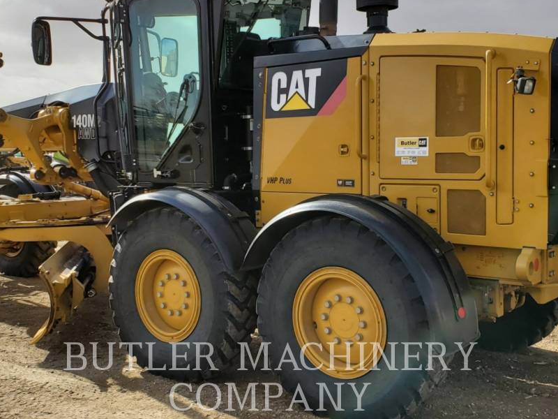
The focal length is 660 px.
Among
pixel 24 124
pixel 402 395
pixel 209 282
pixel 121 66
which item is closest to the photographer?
pixel 402 395

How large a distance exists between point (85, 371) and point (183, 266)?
117cm

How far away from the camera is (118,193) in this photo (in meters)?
5.66

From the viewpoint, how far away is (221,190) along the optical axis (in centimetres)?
509

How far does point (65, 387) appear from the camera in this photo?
4.62m

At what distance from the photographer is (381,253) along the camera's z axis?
374 cm

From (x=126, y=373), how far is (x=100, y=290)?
121 cm

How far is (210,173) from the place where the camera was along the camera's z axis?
504 centimetres

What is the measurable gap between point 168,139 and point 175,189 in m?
0.63

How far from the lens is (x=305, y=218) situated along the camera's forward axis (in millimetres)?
4071

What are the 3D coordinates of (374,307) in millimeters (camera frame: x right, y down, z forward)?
(538, 550, 3792)

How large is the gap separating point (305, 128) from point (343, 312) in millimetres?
1229

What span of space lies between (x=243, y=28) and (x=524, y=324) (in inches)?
126

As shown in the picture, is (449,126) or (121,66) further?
(121,66)

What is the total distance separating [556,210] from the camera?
376 cm

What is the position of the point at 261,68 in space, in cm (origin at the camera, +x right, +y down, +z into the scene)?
(-13, -98, 460)

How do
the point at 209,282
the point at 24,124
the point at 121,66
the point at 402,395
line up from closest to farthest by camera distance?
1. the point at 402,395
2. the point at 209,282
3. the point at 121,66
4. the point at 24,124

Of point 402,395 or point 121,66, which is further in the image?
point 121,66

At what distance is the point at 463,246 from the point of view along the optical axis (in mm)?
4079

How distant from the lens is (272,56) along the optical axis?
4.50m

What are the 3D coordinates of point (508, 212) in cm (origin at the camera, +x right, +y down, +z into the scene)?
(130, 2, 384)

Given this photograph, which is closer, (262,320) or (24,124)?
(262,320)

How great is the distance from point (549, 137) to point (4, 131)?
16.8ft
